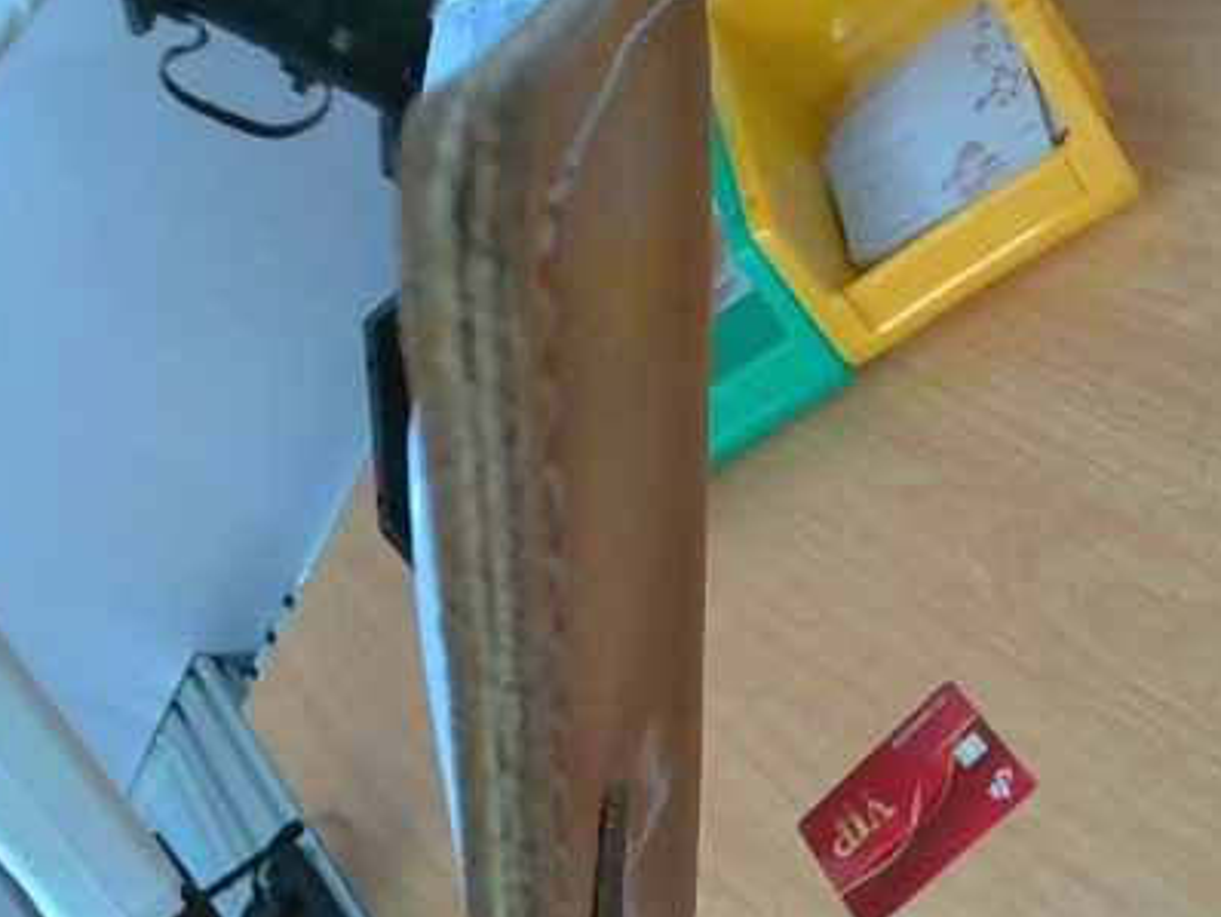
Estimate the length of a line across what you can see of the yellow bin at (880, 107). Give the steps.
Actual span ~ 12.3 cm
Edge pixels: (741, 188), (1052, 10)
Span in the image = sqrt((1052 - 741)**2 + (188 - 10)**2) = 358 px
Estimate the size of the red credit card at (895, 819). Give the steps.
Actual span ~ 8.4 cm
Edge pixels: (828, 879), (994, 733)
Span in the image = sqrt((994 - 828)**2 + (879 - 733)**2) = 221 px
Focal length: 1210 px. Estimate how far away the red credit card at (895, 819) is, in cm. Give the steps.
Depth = focal length * actual span / span in the image = 1210 * 8.4 / 221 = 46.0 cm
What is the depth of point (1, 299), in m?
0.706
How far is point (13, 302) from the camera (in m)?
0.710
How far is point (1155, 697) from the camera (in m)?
0.393
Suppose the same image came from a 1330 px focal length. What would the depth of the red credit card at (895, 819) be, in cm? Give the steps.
Depth = focal length * actual span / span in the image = 1330 * 8.4 / 221 = 50.6 cm
